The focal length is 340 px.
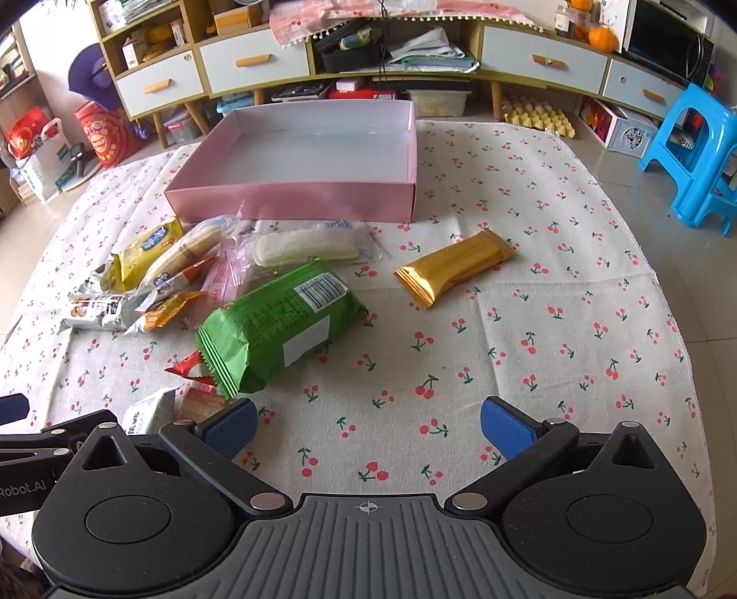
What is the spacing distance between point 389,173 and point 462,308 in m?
0.185

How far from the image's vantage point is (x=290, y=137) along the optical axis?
40.0 cm

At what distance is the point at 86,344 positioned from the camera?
24.8cm

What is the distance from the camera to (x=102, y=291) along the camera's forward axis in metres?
0.267

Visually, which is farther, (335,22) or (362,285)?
(335,22)

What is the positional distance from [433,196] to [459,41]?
1.027 meters

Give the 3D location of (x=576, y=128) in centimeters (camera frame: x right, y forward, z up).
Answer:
(82.1, 104.1, 75.4)

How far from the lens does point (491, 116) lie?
40.88 inches

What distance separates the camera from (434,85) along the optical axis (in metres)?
0.920

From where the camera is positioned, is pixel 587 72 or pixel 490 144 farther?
pixel 587 72

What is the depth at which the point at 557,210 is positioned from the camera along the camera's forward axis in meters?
0.308

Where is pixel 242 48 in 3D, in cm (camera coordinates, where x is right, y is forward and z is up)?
(-40.2, 78.4, 85.0)

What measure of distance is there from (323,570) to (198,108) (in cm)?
140.5

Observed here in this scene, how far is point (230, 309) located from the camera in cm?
18.5

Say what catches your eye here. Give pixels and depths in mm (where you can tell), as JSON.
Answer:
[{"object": "green bag", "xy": [277, 323], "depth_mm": 190}, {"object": "blue plastic stool", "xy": [696, 152]}, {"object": "gold bar", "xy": [454, 267], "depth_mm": 259}, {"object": "empty pink box", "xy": [295, 201], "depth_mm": 292}]

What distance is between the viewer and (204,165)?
0.344m

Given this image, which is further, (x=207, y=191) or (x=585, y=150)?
(x=585, y=150)

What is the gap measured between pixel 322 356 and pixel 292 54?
1.052 meters
